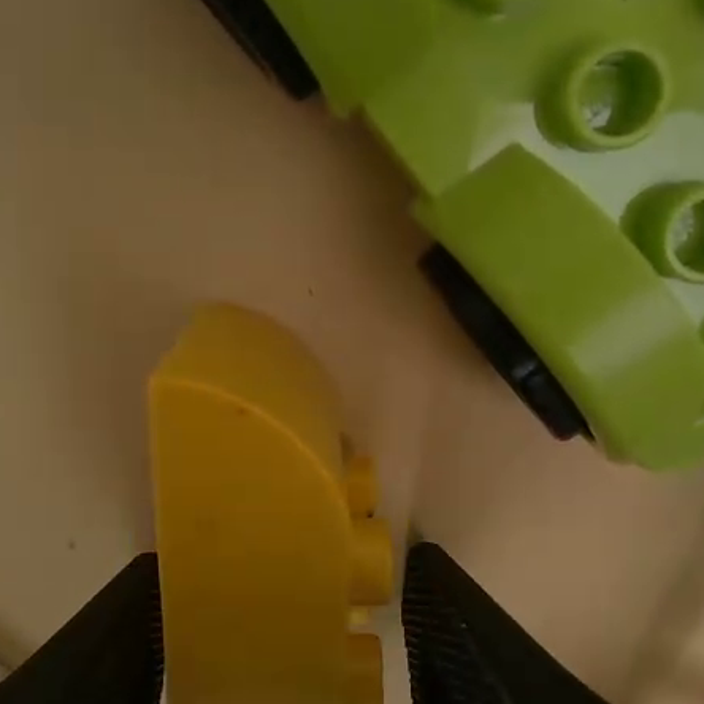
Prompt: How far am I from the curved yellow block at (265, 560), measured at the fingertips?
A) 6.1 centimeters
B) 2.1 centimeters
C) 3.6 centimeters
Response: C

